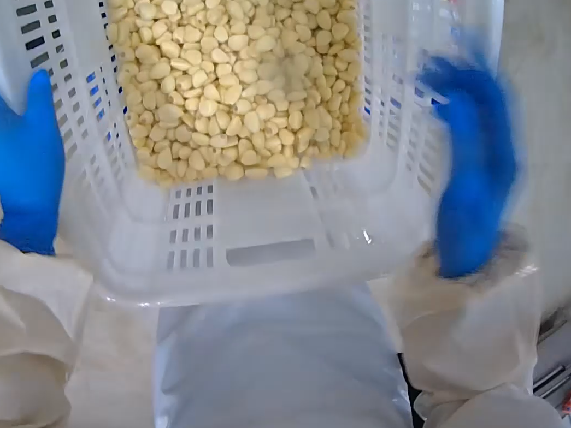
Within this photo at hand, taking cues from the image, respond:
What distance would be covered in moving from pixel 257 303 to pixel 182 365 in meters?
0.139

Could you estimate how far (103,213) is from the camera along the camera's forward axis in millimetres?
336

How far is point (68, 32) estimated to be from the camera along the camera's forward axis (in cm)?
25.0

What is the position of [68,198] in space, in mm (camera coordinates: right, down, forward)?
(-200, -15, 265)

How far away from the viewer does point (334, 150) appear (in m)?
0.515

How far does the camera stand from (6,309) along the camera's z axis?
0.157m

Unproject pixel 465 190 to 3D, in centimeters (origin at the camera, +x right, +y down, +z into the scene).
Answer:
(10.7, -1.3, 17.9)

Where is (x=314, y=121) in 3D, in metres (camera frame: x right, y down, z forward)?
(0.044, -0.134, 0.472)

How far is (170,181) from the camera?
0.486 meters

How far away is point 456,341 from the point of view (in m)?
0.230

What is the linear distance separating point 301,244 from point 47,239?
27.8 centimetres

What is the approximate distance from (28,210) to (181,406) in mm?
318

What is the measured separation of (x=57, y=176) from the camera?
0.202 meters

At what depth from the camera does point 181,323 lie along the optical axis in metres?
0.428

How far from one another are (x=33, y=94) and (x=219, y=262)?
26.7 cm

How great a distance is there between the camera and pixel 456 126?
0.175 m

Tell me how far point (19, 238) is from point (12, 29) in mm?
161
